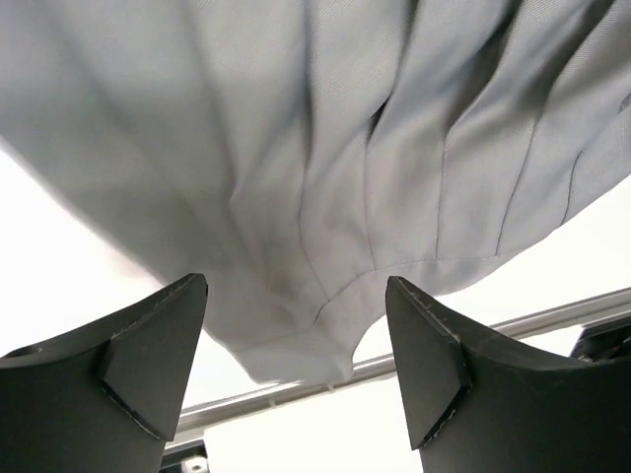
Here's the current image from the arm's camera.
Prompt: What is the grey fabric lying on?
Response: The grey fabric is lying on a white surface.

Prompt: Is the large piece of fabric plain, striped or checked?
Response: Plain

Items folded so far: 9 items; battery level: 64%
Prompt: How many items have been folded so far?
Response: 9 items

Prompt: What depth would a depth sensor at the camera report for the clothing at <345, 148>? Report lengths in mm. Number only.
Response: 220

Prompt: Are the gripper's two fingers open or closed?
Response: The gripper is open, with a wide gap between its fingers.

